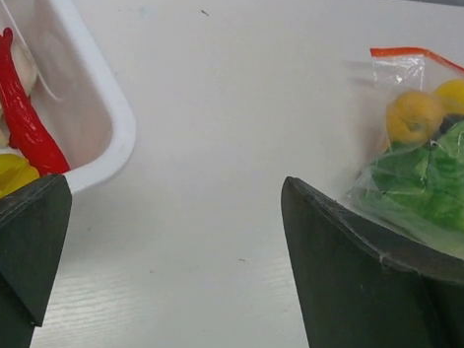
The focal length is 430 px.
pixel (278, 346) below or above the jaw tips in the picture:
below
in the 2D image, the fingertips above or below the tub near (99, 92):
below
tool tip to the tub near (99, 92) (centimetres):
16.5
